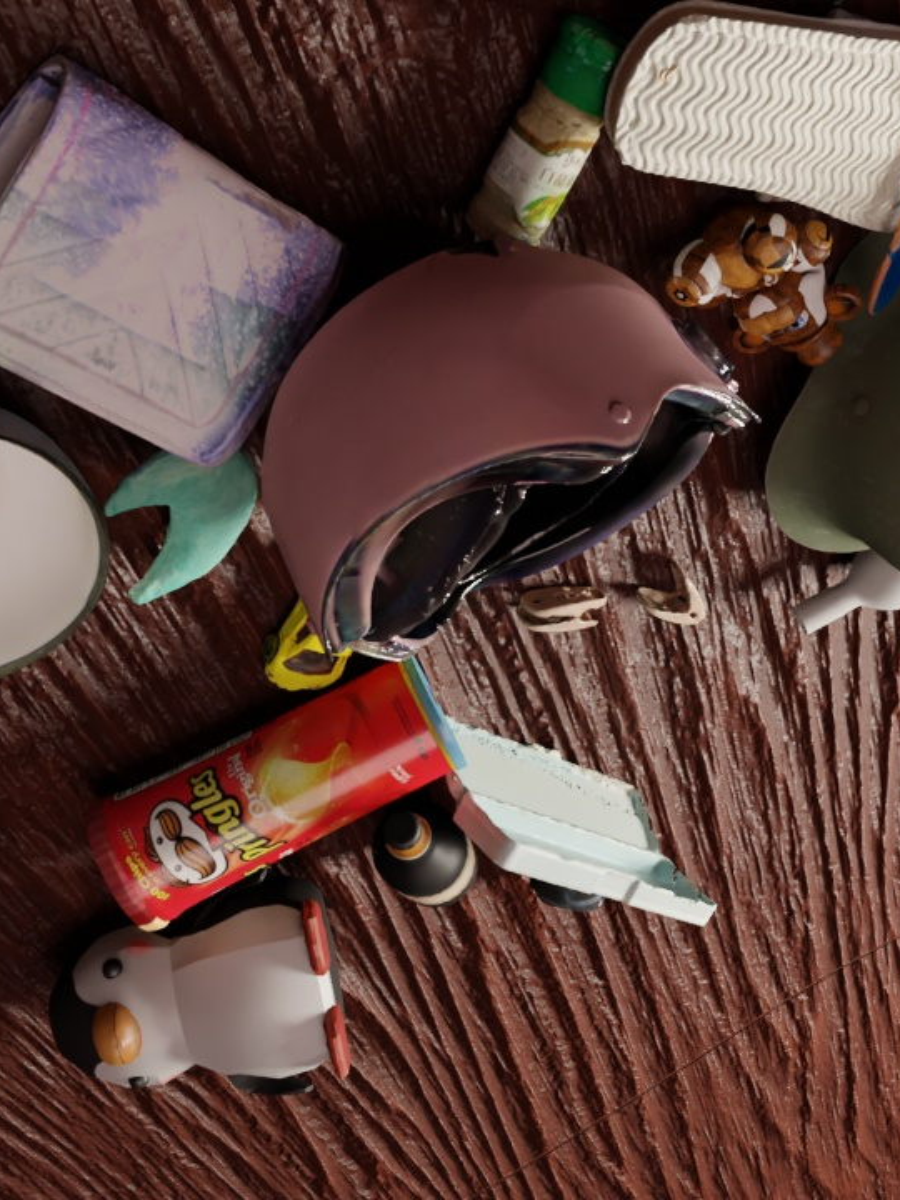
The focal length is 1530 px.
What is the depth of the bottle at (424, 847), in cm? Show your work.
Opposite edges: (371, 854), (476, 854)
Real span ≈ 6.7 cm
Apparent span = 476 - 371 = 105 px
Depth = focal length * real span / apparent span = 1530 * 6.7 / 105 = 97.6 cm
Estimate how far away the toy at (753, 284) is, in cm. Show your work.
Opposite edges: (686, 244), (833, 352)
Real span ≈ 9.8 cm
Apparent span = sqrt((833 - 686)^2 + (352 - 244)^2) = 182 px
Depth = focal length * real span / apparent span = 1530 * 9.8 / 182 = 82.4 cm
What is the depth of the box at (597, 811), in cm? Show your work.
Opposite edges: (458, 823), (711, 901)
Real span ≈ 17.5 cm
Apparent span = sqrt((711 - 458)^2 + (901 - 823)^2) = 265 px
Depth = focal length * real span / apparent span = 1530 * 17.5 / 265 = 101.0 cm
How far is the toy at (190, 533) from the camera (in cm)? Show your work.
Opposite edges: (103, 508), (255, 507)
Real span ≈ 7.8 cm
Apparent span = sqrt((255 - 103)^2 + (508 - 507)^2) = 152 px
Depth = focal length * real span / apparent span = 1530 * 7.8 / 152 = 78.5 cm
